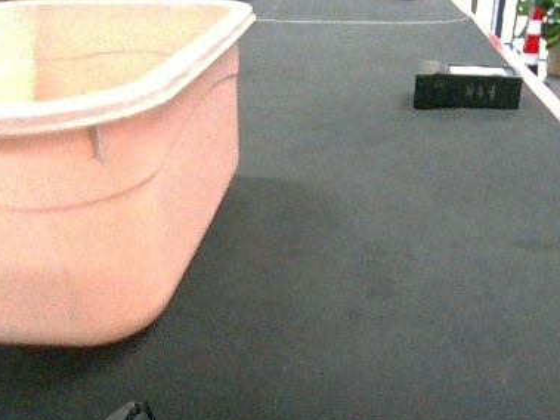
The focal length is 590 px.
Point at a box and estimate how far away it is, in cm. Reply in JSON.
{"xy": [28, 169], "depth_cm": 25.2}
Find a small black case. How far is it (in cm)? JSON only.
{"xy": [467, 87], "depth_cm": 78.3}
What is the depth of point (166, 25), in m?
0.504
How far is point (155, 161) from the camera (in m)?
0.297
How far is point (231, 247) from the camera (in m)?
0.446
